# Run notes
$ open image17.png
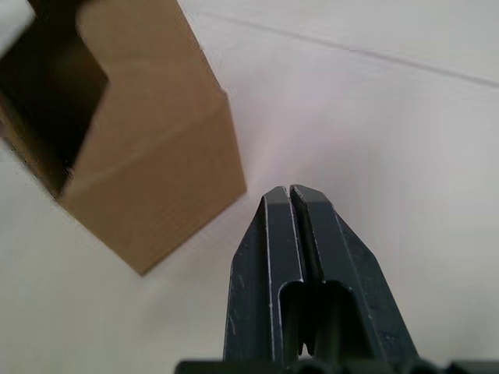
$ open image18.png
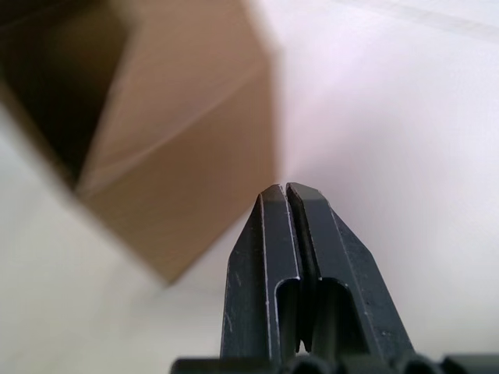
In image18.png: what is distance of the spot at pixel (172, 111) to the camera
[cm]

7.7 centimeters

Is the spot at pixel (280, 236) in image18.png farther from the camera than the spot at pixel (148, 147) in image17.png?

no

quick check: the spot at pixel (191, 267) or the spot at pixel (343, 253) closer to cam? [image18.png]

the spot at pixel (343, 253)

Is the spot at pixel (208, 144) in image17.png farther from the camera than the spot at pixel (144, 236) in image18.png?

yes

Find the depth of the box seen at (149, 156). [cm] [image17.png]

11.4 centimeters

